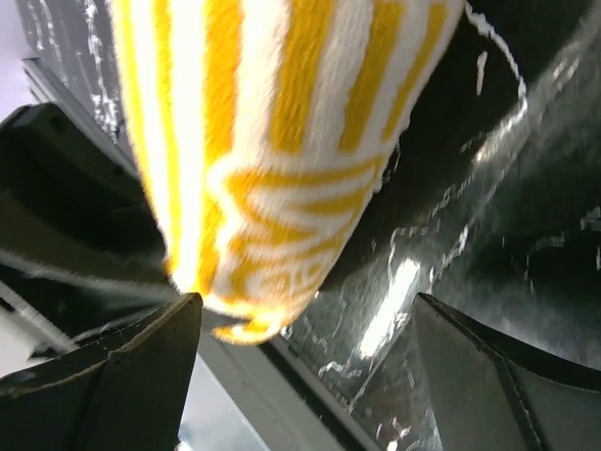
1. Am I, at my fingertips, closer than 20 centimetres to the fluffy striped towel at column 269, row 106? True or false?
true
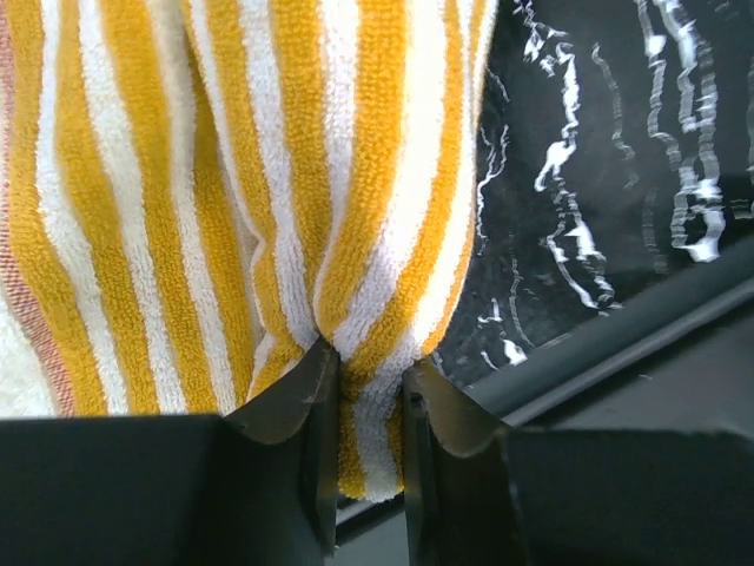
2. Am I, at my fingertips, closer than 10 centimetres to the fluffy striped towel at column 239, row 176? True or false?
true
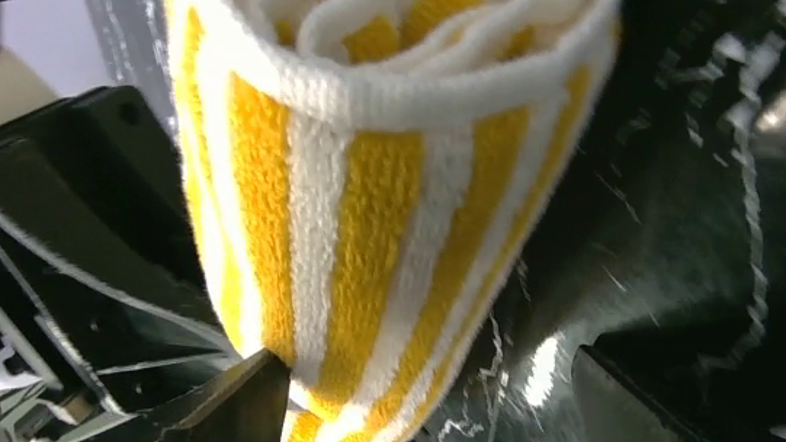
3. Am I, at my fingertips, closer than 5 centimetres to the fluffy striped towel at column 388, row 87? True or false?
false
